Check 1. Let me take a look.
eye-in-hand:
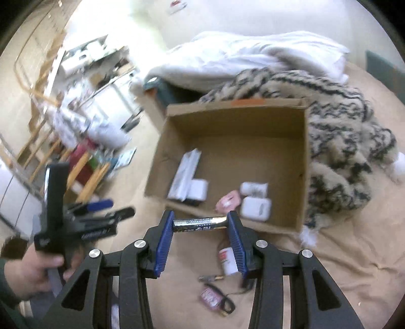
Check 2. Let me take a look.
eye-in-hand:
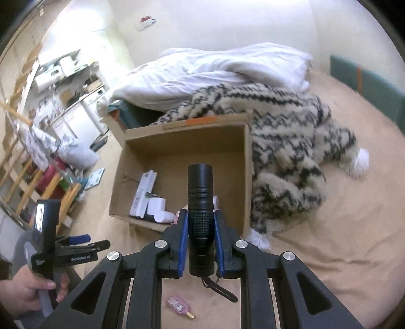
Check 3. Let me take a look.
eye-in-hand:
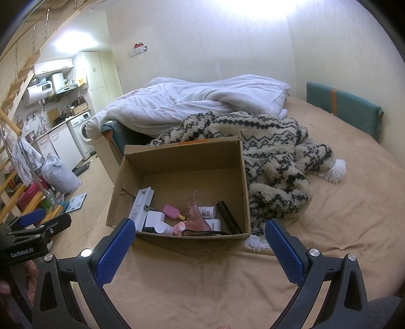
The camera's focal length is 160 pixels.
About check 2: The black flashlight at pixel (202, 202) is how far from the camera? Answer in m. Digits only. 0.113
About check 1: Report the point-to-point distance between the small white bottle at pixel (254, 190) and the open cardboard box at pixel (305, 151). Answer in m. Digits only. 0.116
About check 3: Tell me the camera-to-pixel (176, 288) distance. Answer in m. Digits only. 0.227
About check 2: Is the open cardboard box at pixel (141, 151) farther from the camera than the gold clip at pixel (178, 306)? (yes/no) yes
